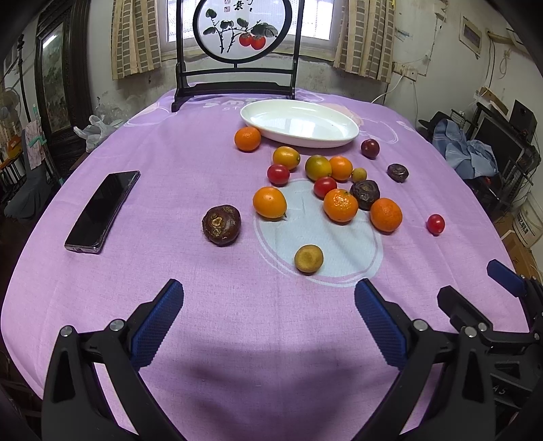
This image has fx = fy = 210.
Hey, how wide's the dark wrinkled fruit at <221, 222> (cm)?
4.1
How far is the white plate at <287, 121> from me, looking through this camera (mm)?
436
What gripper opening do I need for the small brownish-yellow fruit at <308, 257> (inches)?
1.1
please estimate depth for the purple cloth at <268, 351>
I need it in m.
0.148
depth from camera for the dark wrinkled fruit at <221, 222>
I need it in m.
0.209
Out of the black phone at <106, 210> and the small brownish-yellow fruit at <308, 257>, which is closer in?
small brownish-yellow fruit
